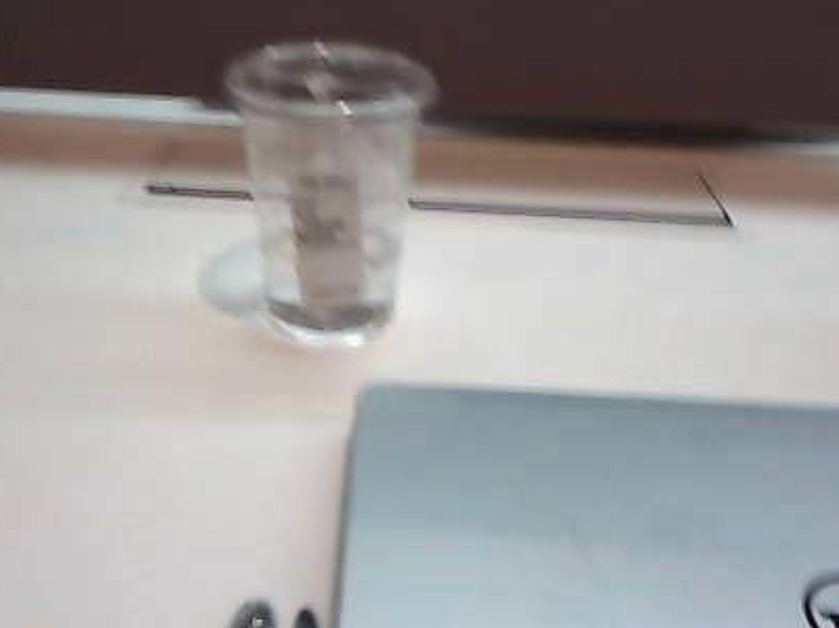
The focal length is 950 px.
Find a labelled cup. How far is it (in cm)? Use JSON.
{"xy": [326, 187], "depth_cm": 41.5}
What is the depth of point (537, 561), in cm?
30.9
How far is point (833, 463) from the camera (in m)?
0.360
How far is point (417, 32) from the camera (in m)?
0.672
